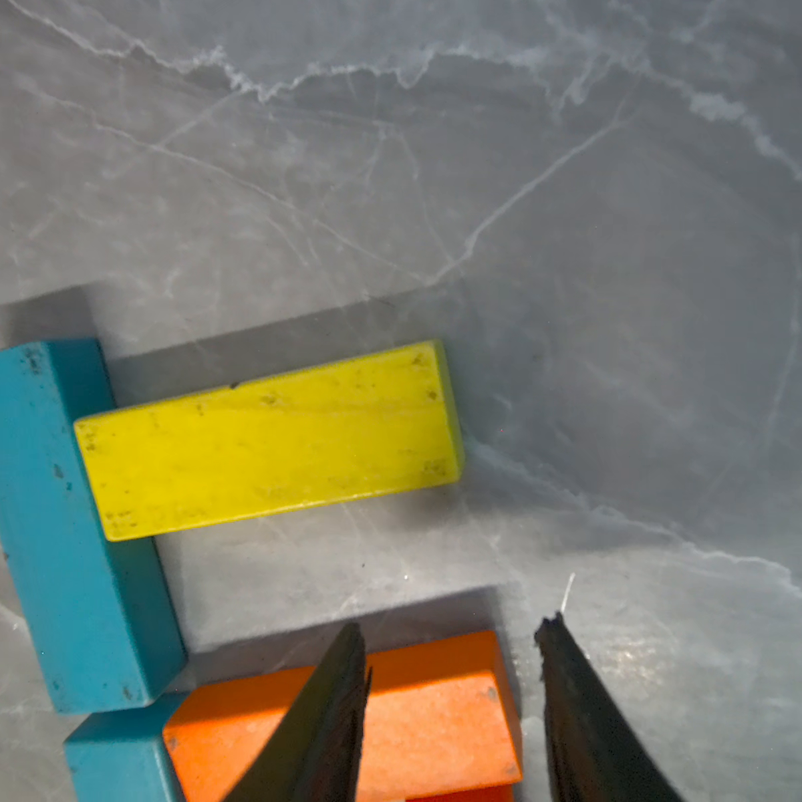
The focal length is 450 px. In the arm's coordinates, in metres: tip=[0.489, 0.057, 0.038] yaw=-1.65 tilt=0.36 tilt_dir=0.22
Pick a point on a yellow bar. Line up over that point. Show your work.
Yellow bar: pixel (271, 437)
Going straight down, the gripper lands at: (467, 586)
Error right in the image ≈ -0.043 m
Error up in the image ≈ 0.040 m
Image right, in the arm's axes = (cos(yaw), sin(yaw)) = (cos(-1.65), sin(-1.65)) = (-0.079, -0.997)
Image up, in the arm's axes = (-sin(yaw), cos(yaw)) = (0.997, -0.079)
Move = error right · image right + error up · image up = -0.043 · (-0.079, -0.997) + 0.040 · (0.997, -0.079) = (0.043, 0.040) m
New position = tip + move = (0.489, 0.057) + (0.043, 0.040) = (0.532, 0.097) m
Distance to move = √(0.043² + 0.040²) = 0.059 m
Lined up before the move (within 0.02 m)? 0.059 ≥ 0.02, so no
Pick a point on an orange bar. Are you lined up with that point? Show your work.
Orange bar: pixel (430, 709)
Going straight down, the gripper lands at: (467, 586)
Error right in the image ≈ -0.007 m
Error up in the image ≈ -0.024 m
Image right, in the arm's axes = (cos(yaw), sin(yaw)) = (cos(-1.65), sin(-1.65)) = (-0.079, -0.997)
Image up, in the arm's axes = (-sin(yaw), cos(yaw)) = (0.997, -0.079)
Move = error right · image right + error up · image up = -0.007 · (-0.079, -0.997) + (-0.024) · (0.997, -0.079) = (-0.023, 0.009) m
New position = tip + move = (0.489, 0.057) + (-0.023, 0.009) = (0.466, 0.066) m
Distance to move = √((-0.023)² + 0.009²) = 0.025 m
Lined up (within 0.02 m)? 0.025 ≥ 0.02, so no
